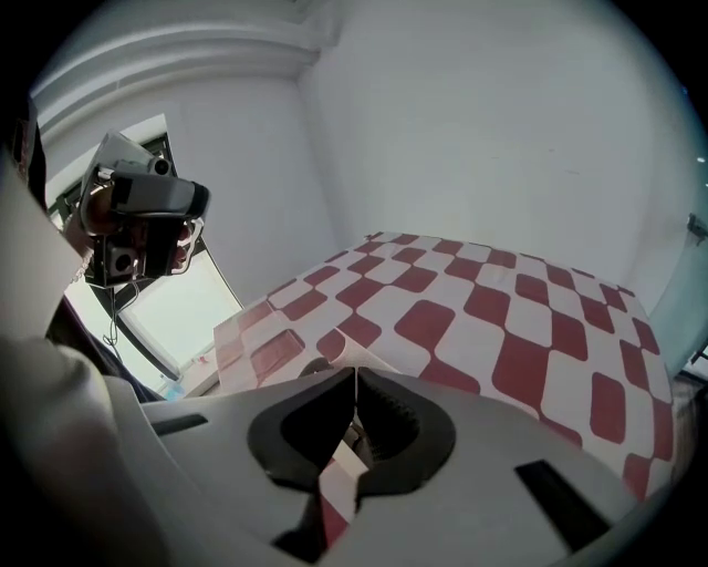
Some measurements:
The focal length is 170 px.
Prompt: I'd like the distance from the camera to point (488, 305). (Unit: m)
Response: Approx. 0.221m

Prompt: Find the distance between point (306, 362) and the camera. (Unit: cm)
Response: Approx. 20.9cm

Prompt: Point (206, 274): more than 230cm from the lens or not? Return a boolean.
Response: False

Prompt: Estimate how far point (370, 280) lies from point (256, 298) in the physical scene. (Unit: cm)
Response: Approx. 116.2cm

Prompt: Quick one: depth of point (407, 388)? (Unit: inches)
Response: Approx. 2.9in

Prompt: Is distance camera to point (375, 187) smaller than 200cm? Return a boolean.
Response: True

